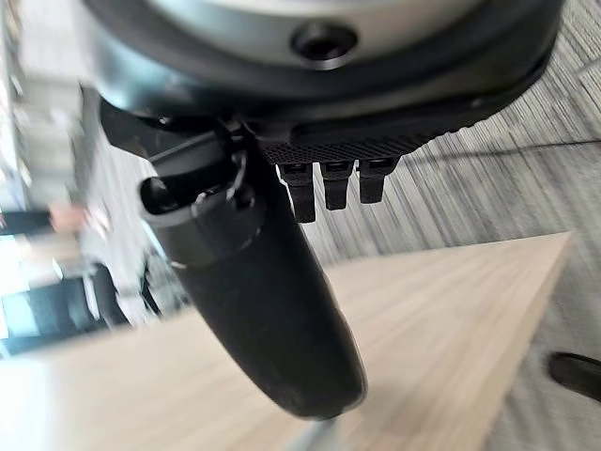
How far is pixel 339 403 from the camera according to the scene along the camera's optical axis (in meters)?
0.088

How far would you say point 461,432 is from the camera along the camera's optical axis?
102mm

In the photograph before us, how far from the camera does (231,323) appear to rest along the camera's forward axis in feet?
0.242

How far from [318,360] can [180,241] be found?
0.165 feet

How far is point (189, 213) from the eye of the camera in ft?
0.199

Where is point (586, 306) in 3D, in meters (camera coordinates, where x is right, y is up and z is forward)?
(0.476, -0.119, 0.466)

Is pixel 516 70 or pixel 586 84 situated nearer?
pixel 516 70

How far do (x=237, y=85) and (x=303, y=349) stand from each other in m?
0.066

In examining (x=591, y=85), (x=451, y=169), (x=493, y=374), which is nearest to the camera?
(x=493, y=374)

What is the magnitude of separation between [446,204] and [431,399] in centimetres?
56.3

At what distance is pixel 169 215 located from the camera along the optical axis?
0.062 metres

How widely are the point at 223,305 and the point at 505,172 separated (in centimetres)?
61.4

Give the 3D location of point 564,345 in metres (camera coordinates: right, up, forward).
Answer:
(0.464, -0.192, 0.492)

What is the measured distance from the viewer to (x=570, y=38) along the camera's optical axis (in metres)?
0.433

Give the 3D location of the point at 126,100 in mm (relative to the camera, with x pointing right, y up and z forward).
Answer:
(-32, 25, 52)

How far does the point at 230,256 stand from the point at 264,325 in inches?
0.84

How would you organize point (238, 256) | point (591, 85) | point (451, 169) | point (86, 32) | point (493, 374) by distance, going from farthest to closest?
point (451, 169) → point (591, 85) → point (493, 374) → point (238, 256) → point (86, 32)

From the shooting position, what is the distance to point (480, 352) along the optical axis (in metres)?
0.140

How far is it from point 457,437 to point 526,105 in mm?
588

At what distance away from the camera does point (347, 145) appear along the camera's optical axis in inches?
2.79

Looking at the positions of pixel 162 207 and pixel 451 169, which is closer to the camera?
pixel 162 207

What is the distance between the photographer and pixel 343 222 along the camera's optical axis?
2.628ft

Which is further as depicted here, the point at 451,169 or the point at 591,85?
the point at 451,169
